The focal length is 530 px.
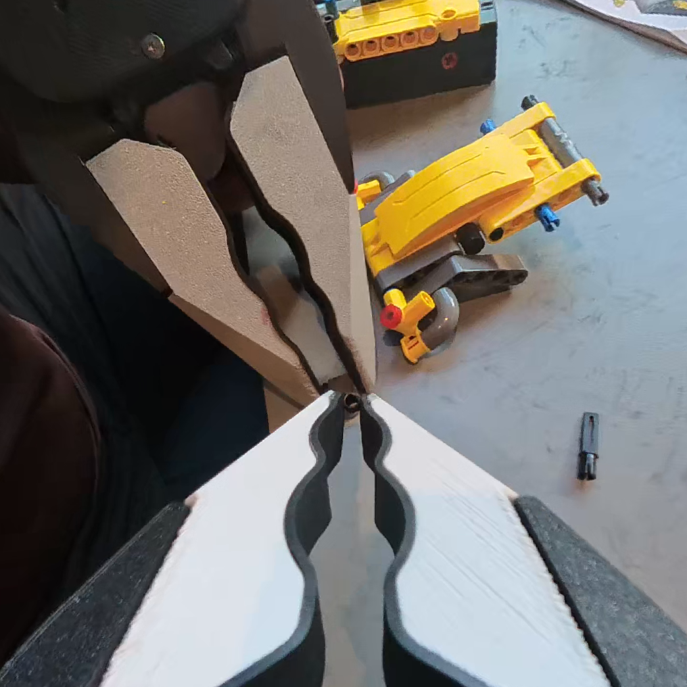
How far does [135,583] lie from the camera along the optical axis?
74mm

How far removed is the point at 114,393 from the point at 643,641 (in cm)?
39.0

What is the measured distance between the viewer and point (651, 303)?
18.7cm

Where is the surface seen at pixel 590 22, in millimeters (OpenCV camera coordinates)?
(115, -141, 280)

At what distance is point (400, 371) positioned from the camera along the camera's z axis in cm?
19.3

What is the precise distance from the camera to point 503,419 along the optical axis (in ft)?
0.570

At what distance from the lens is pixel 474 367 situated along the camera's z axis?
0.188 m

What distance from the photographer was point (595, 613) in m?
0.068

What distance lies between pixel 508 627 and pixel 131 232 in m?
0.147

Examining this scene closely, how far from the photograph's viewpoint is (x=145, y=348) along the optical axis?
1.370 ft

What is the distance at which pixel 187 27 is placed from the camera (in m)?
0.165

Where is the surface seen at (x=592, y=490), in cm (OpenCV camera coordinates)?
(7.6, 4.6, 15.4)

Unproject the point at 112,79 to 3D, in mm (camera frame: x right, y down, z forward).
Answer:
(-61, -66, 162)

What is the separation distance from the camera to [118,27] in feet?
0.531
